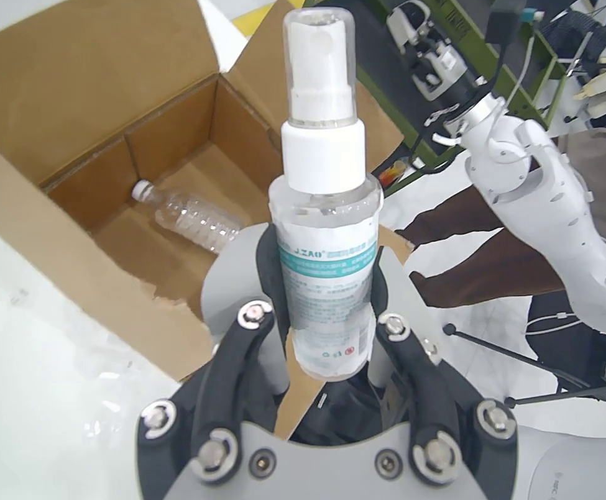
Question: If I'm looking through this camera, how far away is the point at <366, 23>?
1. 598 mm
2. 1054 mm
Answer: 2

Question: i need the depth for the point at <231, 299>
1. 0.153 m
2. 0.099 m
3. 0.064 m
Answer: 2

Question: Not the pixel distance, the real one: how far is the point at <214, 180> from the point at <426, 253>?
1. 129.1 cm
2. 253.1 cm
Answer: 1

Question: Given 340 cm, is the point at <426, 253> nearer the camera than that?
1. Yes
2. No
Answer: 1

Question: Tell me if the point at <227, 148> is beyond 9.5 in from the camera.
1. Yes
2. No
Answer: 1

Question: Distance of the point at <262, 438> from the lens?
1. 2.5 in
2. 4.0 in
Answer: 1

